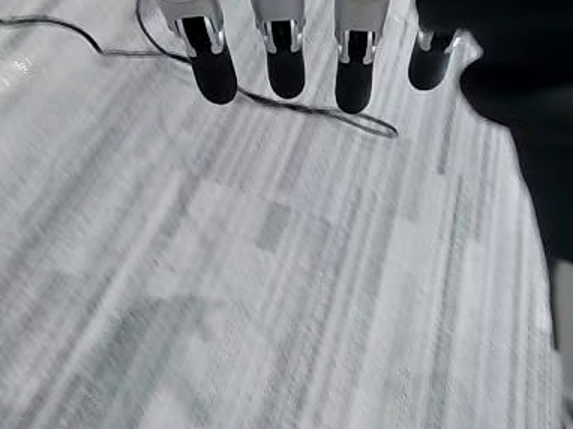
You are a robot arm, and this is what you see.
point x=93, y=141-point x=558, y=98 closer to camera ... point x=558, y=98
nearer the camera, point x=423, y=401 or point x=366, y=182 ... point x=423, y=401
distance from camera to point x=293, y=402 (millimetres) ... 514
Euclidean point x=335, y=347–point x=314, y=219 (millimetres) ... 173
